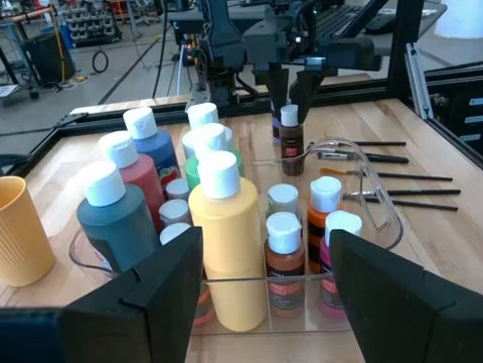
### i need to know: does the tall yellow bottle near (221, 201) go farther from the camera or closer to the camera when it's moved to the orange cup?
farther

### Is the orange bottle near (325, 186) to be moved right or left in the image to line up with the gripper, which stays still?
left

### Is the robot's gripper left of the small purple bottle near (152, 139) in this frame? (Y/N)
N

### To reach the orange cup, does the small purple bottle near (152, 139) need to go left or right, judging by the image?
left

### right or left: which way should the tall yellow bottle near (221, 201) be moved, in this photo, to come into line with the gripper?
right

